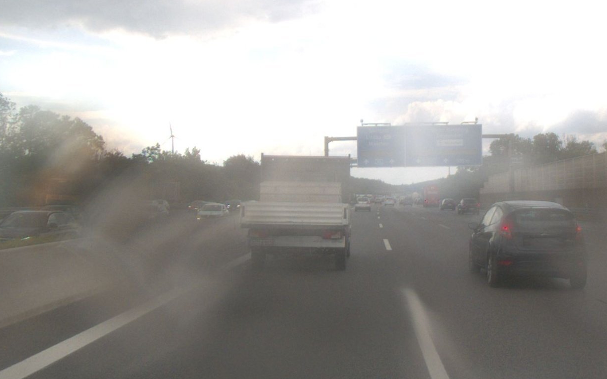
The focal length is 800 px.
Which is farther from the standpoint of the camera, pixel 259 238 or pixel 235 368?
pixel 259 238

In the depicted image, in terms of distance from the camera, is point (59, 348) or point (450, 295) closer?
point (59, 348)

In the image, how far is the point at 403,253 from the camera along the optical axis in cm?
2203

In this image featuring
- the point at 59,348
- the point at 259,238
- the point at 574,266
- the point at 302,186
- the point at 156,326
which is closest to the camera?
the point at 59,348

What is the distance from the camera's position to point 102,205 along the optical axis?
67.4 m

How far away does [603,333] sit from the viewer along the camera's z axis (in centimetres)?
903

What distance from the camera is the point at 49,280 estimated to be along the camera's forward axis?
36.7 ft

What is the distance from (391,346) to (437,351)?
51cm

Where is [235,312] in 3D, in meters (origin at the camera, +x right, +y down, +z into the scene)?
(-0.91, 1.57, 10.87)

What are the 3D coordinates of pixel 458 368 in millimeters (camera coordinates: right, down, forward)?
(1416, 1567, 7243)

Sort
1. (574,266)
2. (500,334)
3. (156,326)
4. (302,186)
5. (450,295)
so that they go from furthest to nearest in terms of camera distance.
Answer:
1. (302,186)
2. (450,295)
3. (574,266)
4. (156,326)
5. (500,334)

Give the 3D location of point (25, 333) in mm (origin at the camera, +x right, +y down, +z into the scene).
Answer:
(-3092, 1535, 9276)

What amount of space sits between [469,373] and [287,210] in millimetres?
7326

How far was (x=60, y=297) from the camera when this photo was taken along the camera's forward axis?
11.2 metres

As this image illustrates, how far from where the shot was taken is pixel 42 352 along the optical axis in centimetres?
807

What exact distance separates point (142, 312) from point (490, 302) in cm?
498

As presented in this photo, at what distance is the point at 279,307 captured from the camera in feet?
36.8

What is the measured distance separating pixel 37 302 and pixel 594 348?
684 centimetres

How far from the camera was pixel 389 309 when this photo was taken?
36.8 feet

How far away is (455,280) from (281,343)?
7.12 meters

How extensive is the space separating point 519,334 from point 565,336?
0.51 m

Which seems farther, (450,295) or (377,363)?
(450,295)

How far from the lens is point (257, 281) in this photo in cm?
1466
